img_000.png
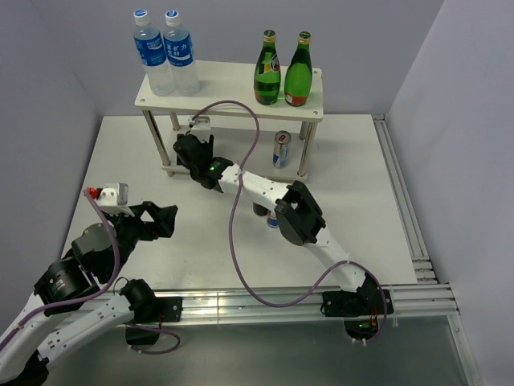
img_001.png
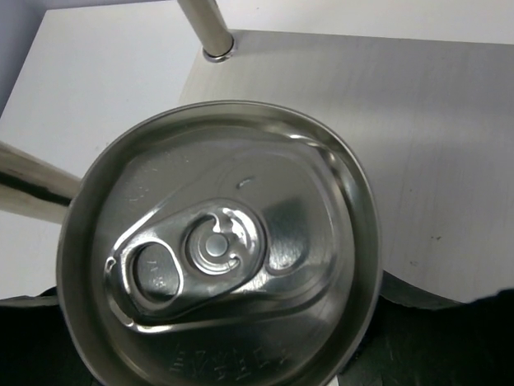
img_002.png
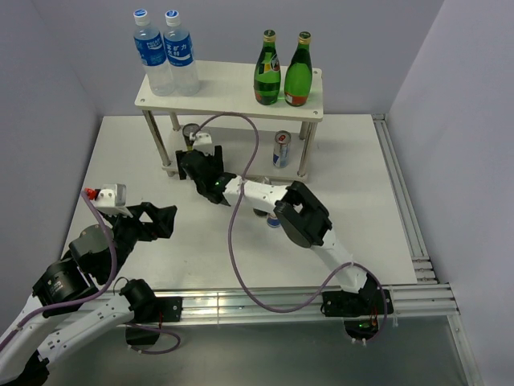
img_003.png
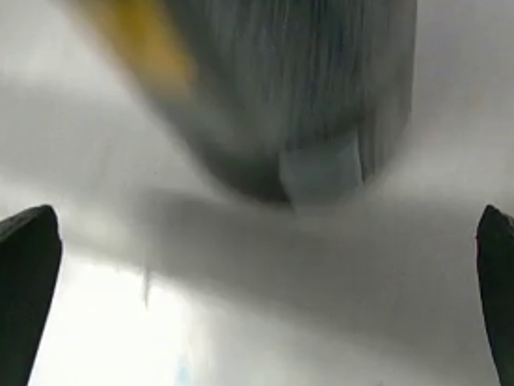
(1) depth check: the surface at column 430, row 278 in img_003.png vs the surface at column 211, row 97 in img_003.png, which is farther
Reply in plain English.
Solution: Depth comparison of the surface at column 430, row 278 in img_003.png and the surface at column 211, row 97 in img_003.png: the farther is the surface at column 430, row 278 in img_003.png.
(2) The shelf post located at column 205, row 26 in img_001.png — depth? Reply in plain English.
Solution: Along the camera's viewing axis, the shelf post located at column 205, row 26 in img_001.png is 0.229 meters out.
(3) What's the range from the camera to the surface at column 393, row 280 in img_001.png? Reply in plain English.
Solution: The camera's distance to the surface at column 393, row 280 in img_001.png comes out to 0.085 meters.
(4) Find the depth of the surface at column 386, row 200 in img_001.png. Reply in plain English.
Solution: The camera sees the surface at column 386, row 200 in img_001.png at a depth of 0.192 meters.
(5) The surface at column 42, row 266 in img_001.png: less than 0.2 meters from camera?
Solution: No
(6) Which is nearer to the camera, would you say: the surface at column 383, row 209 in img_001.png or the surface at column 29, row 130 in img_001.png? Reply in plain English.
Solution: Measured from the camera, the closer of the surface at column 383, row 209 in img_001.png and the surface at column 29, row 130 in img_001.png is the surface at column 383, row 209 in img_001.png.
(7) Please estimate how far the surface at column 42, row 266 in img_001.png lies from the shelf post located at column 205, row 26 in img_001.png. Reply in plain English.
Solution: The Euclidean distance from the surface at column 42, row 266 in img_001.png to the shelf post located at column 205, row 26 in img_001.png measures 0.275 meters.
